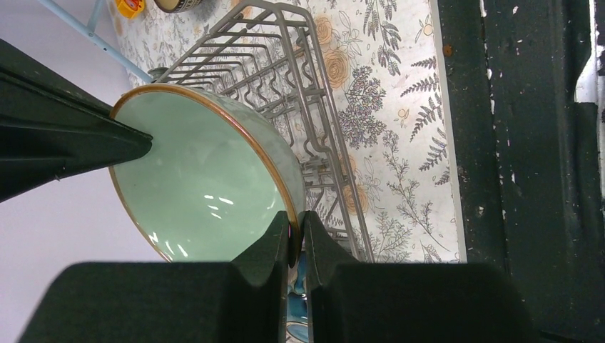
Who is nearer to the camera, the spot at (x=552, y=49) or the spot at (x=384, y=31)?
the spot at (x=552, y=49)

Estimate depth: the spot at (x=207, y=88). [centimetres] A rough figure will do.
approximately 51cm

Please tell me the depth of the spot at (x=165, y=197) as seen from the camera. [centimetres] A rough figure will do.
approximately 19cm

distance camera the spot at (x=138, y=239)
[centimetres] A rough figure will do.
approximately 74cm

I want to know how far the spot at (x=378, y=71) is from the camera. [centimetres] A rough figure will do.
approximately 29cm

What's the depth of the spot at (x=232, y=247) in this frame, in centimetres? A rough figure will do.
approximately 19cm

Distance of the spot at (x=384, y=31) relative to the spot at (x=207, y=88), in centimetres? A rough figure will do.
approximately 33cm

